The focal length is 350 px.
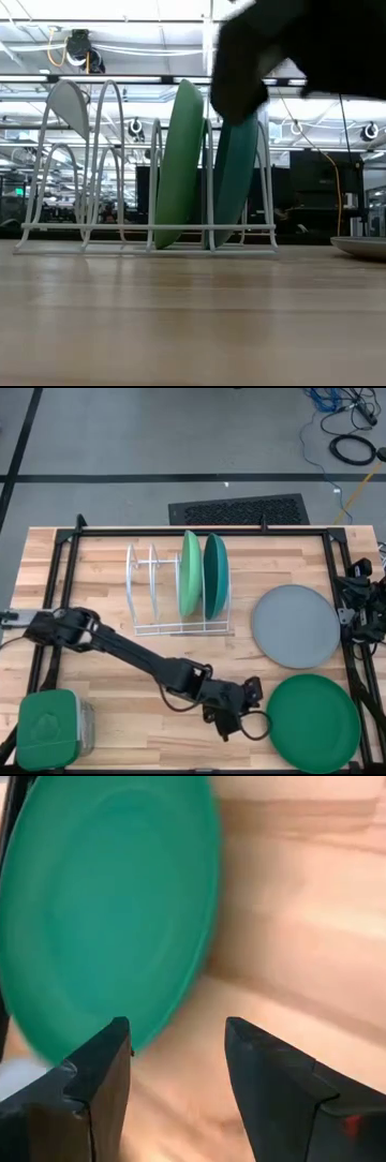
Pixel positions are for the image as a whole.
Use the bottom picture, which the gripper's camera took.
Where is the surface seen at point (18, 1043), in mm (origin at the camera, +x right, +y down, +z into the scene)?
(-190, 81, 357)

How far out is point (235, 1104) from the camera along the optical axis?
7.94 inches

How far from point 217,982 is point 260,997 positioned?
0.029 metres

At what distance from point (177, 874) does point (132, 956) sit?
2.63 inches

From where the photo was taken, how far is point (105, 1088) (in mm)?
64

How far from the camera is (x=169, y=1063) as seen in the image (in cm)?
23.1

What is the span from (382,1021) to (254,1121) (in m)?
0.098

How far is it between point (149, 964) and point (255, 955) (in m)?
0.079

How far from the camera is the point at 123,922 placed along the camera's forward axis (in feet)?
0.854

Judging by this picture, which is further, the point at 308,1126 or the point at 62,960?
the point at 62,960

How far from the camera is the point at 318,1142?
2.51 inches

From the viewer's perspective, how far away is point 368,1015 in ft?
0.539

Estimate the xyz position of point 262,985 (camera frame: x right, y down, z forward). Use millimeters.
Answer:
(37, 9, 194)

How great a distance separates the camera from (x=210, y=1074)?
0.696 ft

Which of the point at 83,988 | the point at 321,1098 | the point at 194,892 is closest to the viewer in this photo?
the point at 321,1098

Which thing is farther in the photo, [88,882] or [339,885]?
[88,882]

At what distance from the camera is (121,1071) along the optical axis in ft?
0.260

